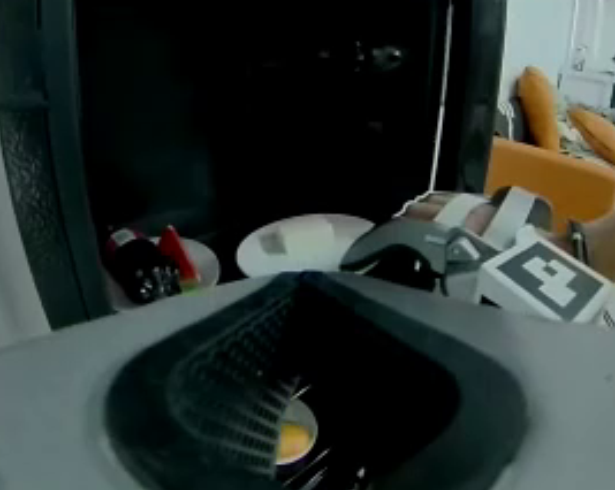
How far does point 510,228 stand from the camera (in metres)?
0.233

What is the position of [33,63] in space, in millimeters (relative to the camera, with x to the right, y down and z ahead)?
(-115, -66, 106)

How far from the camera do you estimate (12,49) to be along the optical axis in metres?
0.098

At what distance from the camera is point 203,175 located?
0.549 metres

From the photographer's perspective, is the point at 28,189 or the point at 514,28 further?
the point at 514,28

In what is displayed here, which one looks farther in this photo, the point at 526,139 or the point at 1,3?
the point at 526,139

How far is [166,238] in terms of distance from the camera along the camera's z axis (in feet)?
1.353

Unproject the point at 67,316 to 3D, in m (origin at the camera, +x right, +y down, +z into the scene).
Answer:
(-0.127, 0.047, 0.176)

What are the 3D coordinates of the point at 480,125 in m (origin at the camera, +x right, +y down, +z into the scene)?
(0.196, -0.121, 0.353)

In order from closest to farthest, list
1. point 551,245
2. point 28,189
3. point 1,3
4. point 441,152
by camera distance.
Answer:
1. point 1,3
2. point 28,189
3. point 551,245
4. point 441,152

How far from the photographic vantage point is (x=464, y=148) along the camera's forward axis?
1.188ft

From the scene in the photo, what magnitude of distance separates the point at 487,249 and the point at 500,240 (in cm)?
1.4

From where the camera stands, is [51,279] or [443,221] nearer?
[51,279]

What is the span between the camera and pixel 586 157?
1699 millimetres

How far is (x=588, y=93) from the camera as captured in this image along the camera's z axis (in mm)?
2528

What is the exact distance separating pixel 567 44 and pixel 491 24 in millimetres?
3694

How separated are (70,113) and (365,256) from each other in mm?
242

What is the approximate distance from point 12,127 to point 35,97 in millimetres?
17

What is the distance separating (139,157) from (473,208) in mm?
433

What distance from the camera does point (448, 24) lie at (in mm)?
297

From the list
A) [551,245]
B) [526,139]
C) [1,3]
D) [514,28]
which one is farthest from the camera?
[526,139]

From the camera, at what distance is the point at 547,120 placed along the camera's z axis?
1727 millimetres

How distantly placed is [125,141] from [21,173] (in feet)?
1.159
